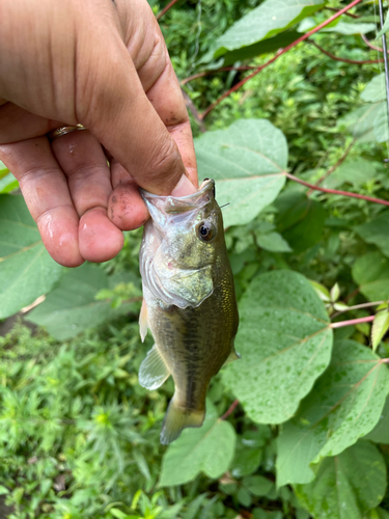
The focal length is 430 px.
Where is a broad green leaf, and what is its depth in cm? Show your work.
Position in the image: (278, 346)
Opposite edges: (265, 422), (292, 272)
Apparent size = sqrt((292 - 265)^2 + (422 - 272)^2) = 152 px
Real size ≈ 9.5 cm
Depth = focal length * real size / apparent size = 430 * 9.5 / 152 = 26.9 cm
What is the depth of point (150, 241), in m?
0.226
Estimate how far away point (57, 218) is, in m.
0.227
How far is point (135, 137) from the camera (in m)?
0.184
